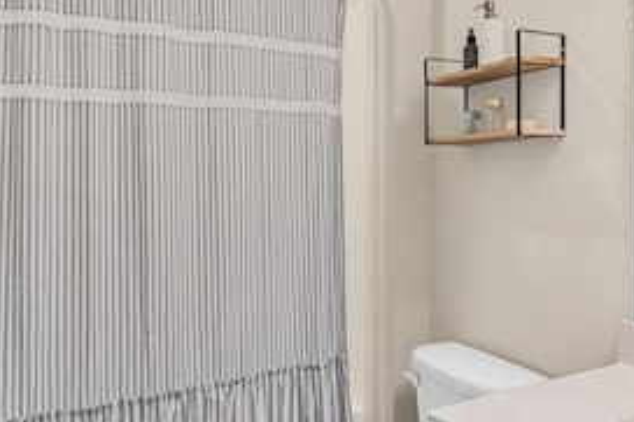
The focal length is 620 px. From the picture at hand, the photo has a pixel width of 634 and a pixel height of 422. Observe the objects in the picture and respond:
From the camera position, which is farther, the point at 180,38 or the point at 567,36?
the point at 180,38

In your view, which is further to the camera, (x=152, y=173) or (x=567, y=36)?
(x=152, y=173)

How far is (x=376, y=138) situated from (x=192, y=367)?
3.16 ft

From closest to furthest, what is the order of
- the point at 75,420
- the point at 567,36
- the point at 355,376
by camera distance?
the point at 567,36 < the point at 75,420 < the point at 355,376

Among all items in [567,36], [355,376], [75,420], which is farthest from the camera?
[355,376]

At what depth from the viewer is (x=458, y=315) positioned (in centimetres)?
203

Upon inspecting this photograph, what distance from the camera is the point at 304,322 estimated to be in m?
2.08

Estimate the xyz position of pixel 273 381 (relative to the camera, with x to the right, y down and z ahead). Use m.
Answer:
(-0.12, 0.55, 2.04)

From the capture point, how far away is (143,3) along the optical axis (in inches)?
73.3

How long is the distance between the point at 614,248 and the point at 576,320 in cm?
23

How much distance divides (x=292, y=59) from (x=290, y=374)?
1.03 m

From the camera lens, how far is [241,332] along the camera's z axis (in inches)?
78.2

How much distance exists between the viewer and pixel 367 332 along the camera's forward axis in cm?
226

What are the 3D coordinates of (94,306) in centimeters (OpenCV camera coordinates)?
(-60, 26, 182)

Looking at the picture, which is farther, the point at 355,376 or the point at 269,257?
the point at 355,376

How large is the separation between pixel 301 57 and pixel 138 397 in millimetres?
1153

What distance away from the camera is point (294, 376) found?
208cm

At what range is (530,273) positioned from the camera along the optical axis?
1700 millimetres

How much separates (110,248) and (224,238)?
32 cm

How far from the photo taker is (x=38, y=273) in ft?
5.76

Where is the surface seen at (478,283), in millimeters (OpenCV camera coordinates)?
(528, 229, 1920)

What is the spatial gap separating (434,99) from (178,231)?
36.7 inches

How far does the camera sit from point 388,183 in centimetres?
212
